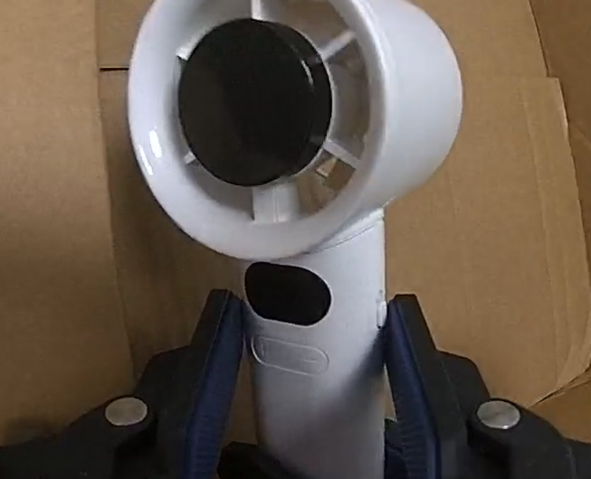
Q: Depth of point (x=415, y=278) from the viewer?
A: Approximately 0.230 meters.
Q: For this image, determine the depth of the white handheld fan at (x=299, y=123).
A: Close to 0.089 meters.
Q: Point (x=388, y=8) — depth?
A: I'd say 0.086 meters.
